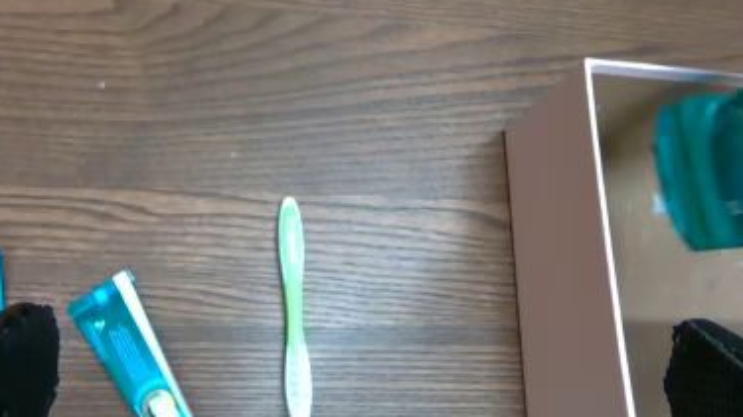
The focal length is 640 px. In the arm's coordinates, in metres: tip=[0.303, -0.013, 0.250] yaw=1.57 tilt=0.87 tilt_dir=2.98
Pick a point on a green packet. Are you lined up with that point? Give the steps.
Green packet: at (109, 317)
Spot straight below the gripper: (259, 373)
Gap right in the picture ≈ -0.076 m
Gap up in the picture ≈ 0.025 m
Picture right, in the arm's axes = (cos(yaw), sin(yaw)) = (cos(1.57), sin(1.57)) = (0.001, 1.000)
Picture up, in the arm's axes = (-sin(yaw), cos(yaw)) = (-1.000, 0.001)
Move = gap right · picture right + gap up · picture up = -0.076 · (0.001, 1.000) + 0.025 · (-1.000, 0.001) = (-0.025, -0.076) m
New position = tip + move = (0.303, -0.013) + (-0.025, -0.076) = (0.278, -0.089) m
Distance to move = √((-0.025)² + (-0.076)²) = 0.080 m
Lined up (within 0.02 m)? 0.080 ≥ 0.02, so no
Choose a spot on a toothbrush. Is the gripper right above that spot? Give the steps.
Toothbrush: at (299, 382)
Spot straight below the gripper: (259, 373)
Gap right in the picture ≈ 0.020 m
Gap up in the picture ≈ -0.004 m
Picture right, in the arm's axes = (cos(yaw), sin(yaw)) = (cos(1.57), sin(1.57)) = (0.001, 1.000)
Picture up, in the arm's axes = (-sin(yaw), cos(yaw)) = (-1.000, 0.001)
Move = gap right · picture right + gap up · picture up = 0.020 · (0.001, 1.000) + (-0.004) · (-1.000, 0.001) = (0.004, 0.020) m
New position = tip + move = (0.303, -0.013) + (0.004, 0.020) = (0.307, 0.007) m
Distance to move = √(0.004² + 0.020²) = 0.02040 m
Lined up (within 0.02 m)? 0.02040 ≥ 0.02, so no
